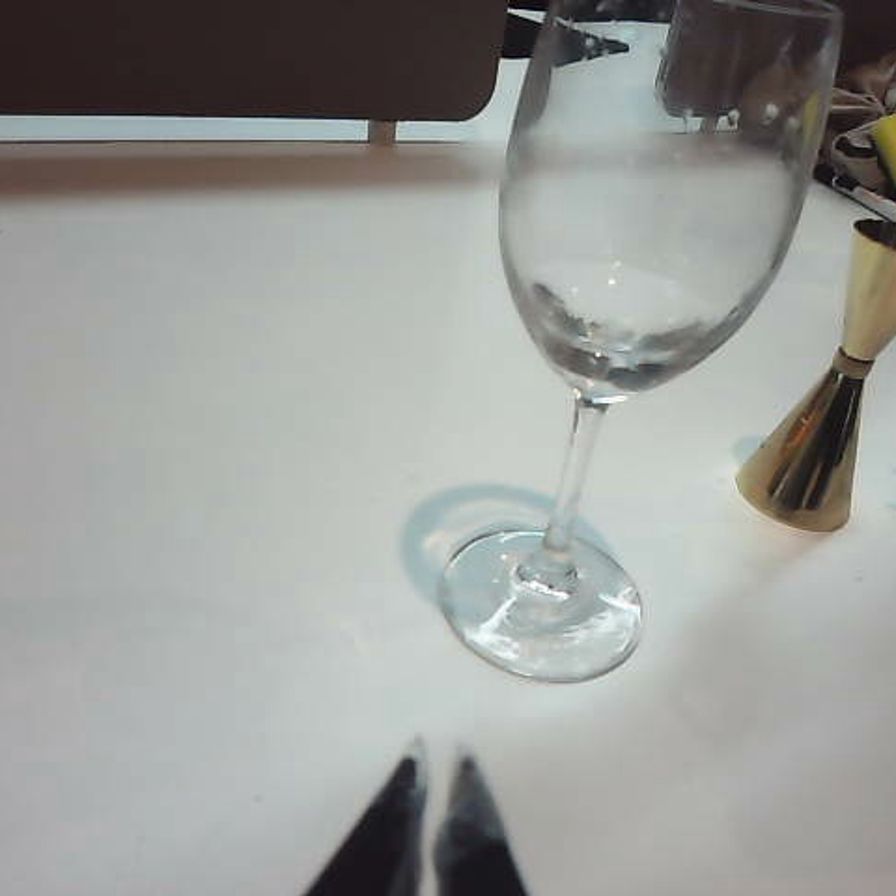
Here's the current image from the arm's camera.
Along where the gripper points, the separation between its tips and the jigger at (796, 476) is 25.2 centimeters.
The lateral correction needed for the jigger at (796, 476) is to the right.
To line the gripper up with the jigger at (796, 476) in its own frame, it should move 12.6 centimeters to the right and 10.9 centimeters down.
